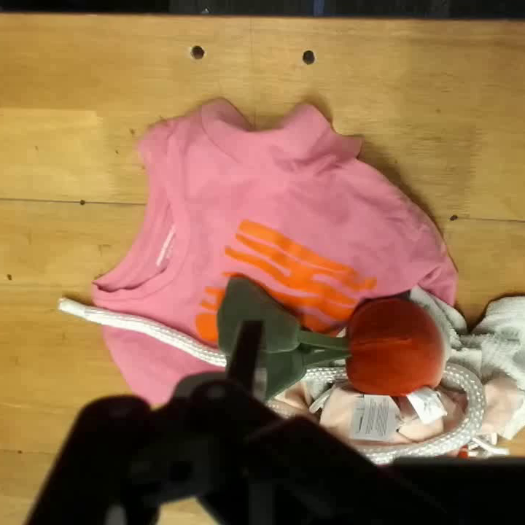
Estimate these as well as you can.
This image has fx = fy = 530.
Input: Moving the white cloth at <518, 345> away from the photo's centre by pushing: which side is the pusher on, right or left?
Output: left
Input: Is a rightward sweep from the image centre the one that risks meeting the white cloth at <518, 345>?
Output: yes
